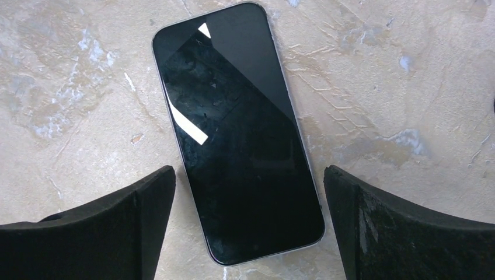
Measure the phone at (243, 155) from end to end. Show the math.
Actual size: about 15.1 cm
Opposite edges: (204, 15), (271, 254)
Apparent size = sqrt((271 - 204)^2 + (254 - 15)^2) = 248 px
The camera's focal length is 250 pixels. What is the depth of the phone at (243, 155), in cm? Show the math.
Distance from the camera = focal length * actual size / apparent size = 250 * 15.1 / 248 = 15.2 cm
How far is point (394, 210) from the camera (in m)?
0.080
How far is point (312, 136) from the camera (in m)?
0.152
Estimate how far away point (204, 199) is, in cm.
15.5
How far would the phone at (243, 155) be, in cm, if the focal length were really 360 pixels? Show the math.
Distance from the camera = focal length * actual size / apparent size = 360 * 15.1 / 248 = 21.9 cm
